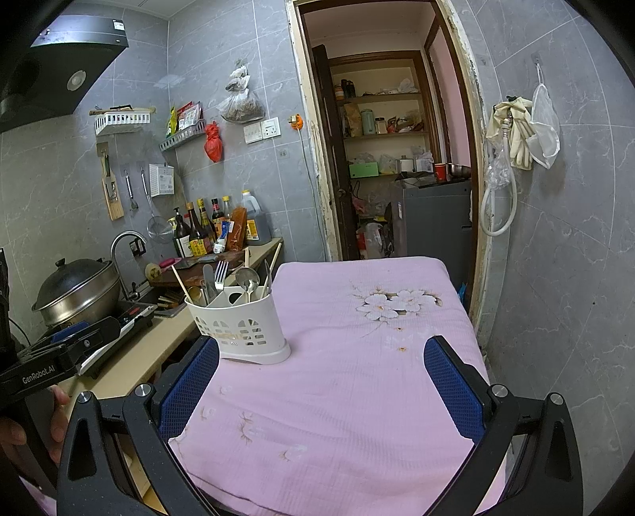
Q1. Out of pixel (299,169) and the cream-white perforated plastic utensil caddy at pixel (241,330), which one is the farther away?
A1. Pixel (299,169).

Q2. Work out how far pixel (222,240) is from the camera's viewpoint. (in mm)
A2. 1032 millimetres.

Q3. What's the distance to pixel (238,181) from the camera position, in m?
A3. 1.059 metres.

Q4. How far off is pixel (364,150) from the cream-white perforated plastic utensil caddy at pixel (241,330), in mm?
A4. 2162 millimetres.

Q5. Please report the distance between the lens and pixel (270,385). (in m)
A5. 0.358 metres.

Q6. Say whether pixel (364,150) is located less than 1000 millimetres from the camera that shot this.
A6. No.

